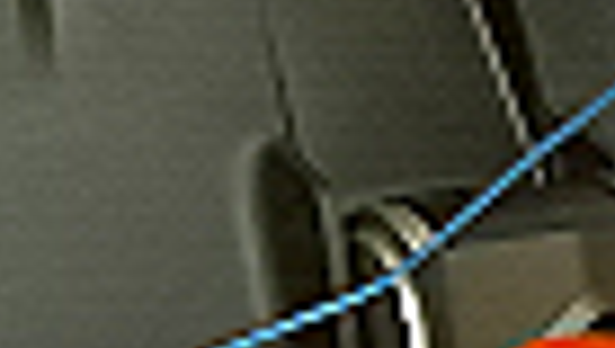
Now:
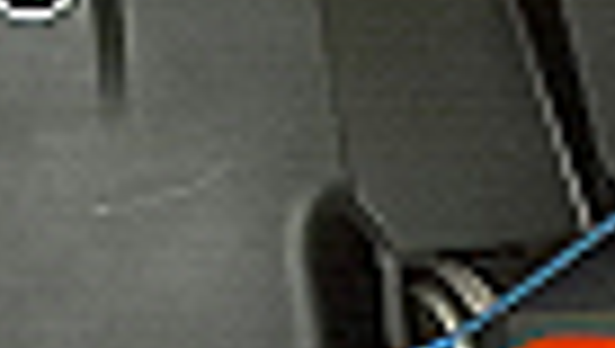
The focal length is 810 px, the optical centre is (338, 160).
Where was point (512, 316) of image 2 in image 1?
[449, 252]
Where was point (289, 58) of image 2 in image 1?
[220, 5]
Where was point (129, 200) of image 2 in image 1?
[62, 158]
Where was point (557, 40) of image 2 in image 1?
out of view
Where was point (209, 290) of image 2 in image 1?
[150, 243]
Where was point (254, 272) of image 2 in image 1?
[195, 223]
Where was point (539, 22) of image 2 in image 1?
out of view
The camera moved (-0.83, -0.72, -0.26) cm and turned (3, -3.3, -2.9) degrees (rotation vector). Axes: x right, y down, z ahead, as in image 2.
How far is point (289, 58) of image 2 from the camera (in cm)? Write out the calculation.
In image 1: (220, 5)
Lens distortion: small
Without the rotation = (220, 5) rotated by (-3, 3.3, 2.9) degrees = (275, 45)
Disparity in x = 275 - 289 = -14 px
Pixels from centre = 275 - 338 = -63 px
Depth = (focal length * move right - pixels from centre * move ahead) / disparity = (810 * (-0.83) - (-63) * (-0.26)) / (-14) = (-672.3 - 16.38) / (-14) = -688.68 / (-14) = 49.2 cm
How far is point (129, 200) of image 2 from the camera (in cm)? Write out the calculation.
In image 1: (62, 158)
Lens distortion: small
Without the rotation = (62, 158) rotated by (-3, 3.3, 2.9) degrees = (112, 188)
Disparity in x = 112 - 129 = -17 px
Pixels from centre = 112 - 338 = -226 px
Depth = (focal length * move right - pixels from centre * move ahead) / disparity = (810 * (-0.83) - (-226) * (-0.26)) / (-17) = (-672.3 - 58.76) / (-17) = -731.06 / (-17) = 43.0 cm
